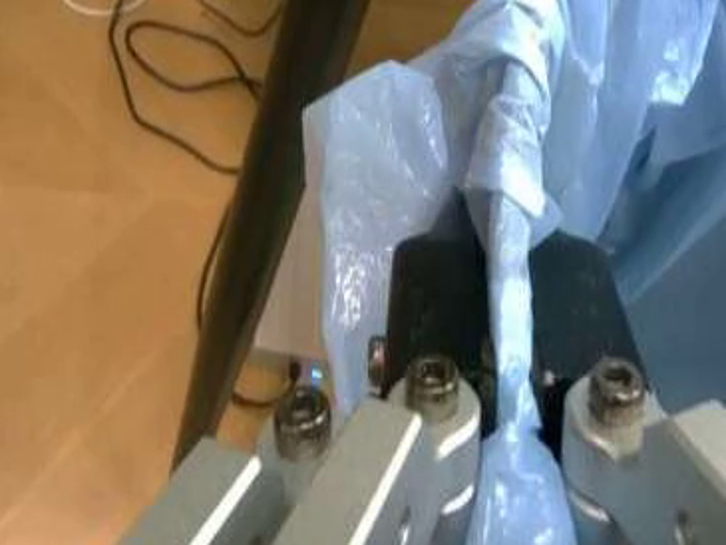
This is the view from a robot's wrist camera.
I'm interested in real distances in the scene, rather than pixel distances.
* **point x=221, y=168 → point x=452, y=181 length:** 37.9 in.
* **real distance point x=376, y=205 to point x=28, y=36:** 42.7 in.
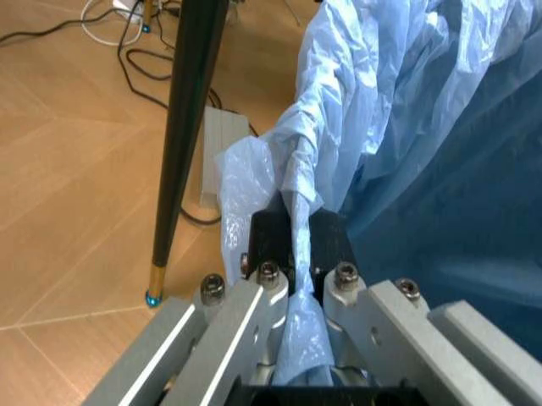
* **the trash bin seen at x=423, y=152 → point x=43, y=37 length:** 40.0 in.
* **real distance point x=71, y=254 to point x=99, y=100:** 14.1 in.
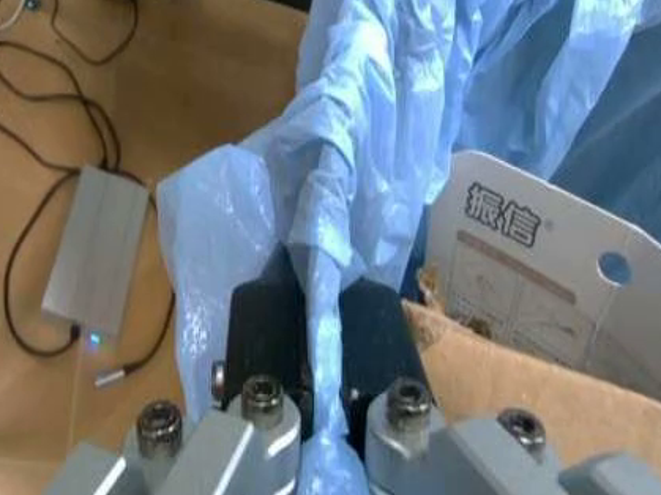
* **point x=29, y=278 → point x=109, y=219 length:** 6.4 in.
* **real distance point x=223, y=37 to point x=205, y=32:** 1.8 in.
